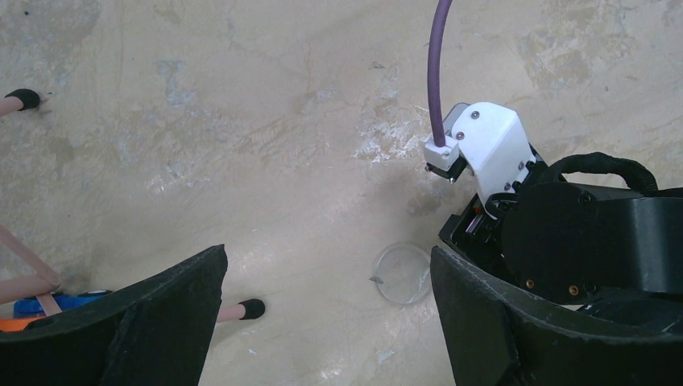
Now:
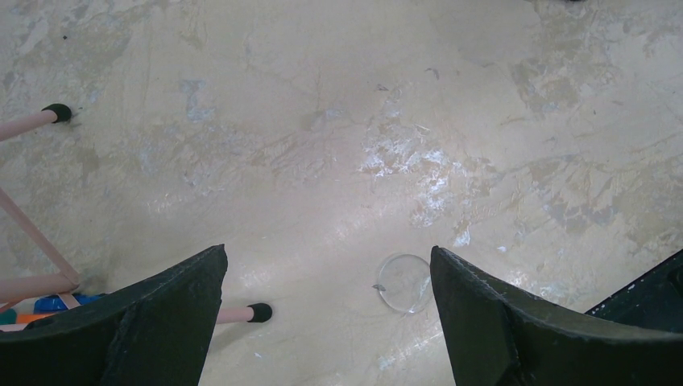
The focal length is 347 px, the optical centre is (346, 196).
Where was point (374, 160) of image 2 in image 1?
[370, 145]
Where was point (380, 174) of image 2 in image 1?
[376, 159]
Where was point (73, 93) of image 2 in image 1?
[40, 77]
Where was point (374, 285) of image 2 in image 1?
[371, 278]
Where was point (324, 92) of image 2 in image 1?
[315, 72]
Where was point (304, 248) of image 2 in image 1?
[297, 241]
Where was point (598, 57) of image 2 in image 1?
[613, 27]
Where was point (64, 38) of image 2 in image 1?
[26, 14]
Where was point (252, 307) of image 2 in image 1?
[244, 304]
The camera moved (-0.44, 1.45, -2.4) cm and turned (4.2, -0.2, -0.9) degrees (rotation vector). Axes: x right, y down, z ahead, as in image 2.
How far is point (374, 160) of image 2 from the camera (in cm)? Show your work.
Match in image 1: (370, 145)
Lens distortion: small
With the camera's turn undone = (370, 145) rotated by (-4.2, 0.2, 0.9) degrees = (372, 171)
Parallax in y = 171 - 160 = 11 px
Pixels from centre = 171 - 196 = -25 px
Depth = (focal length * move down - pixels from centre * move ahead) / parallax = (347 * 1.45 - (-25) * (-2.4)) / 11 = (503.15 - 60) / 11 = 443.15 / 11 = 40.3 cm
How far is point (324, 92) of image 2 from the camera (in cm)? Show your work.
Match in image 1: (315, 72)
Lens distortion: small
With the camera's turn undone = (315, 72) rotated by (-4.2, 0.2, 0.9) degrees = (319, 100)
Parallax in y = 100 - 92 = 8 px, too small to triangulate
Depth ≈ 42.0 cm
